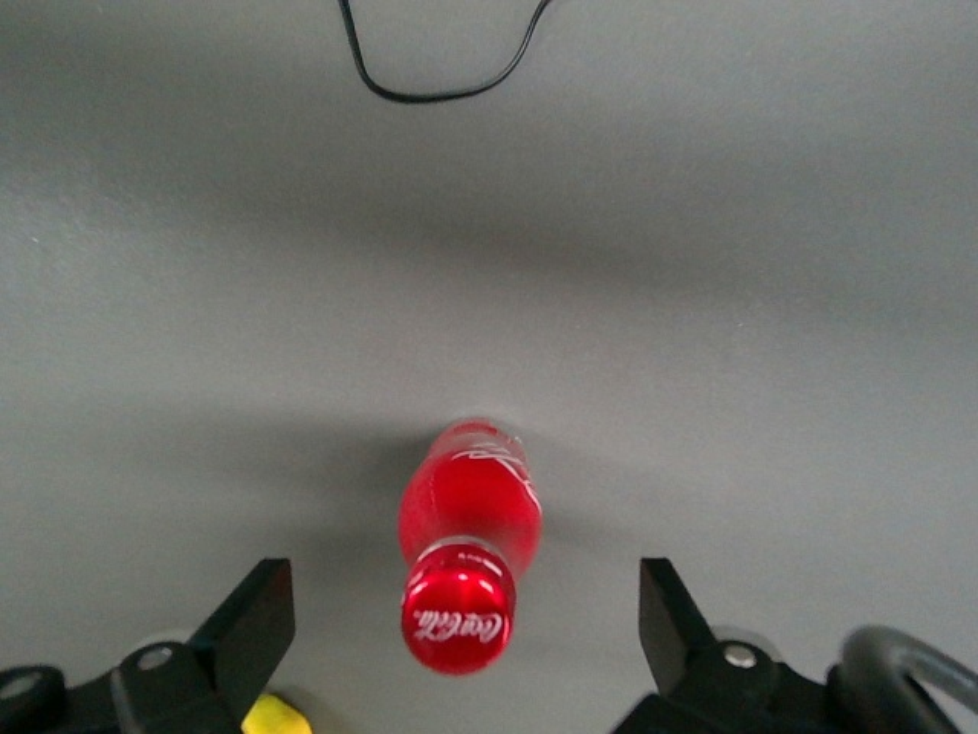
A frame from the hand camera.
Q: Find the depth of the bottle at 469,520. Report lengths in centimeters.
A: approximately 15.8 cm
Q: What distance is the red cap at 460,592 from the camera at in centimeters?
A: approximately 12.5 cm
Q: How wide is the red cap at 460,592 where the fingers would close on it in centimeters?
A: approximately 2.4 cm
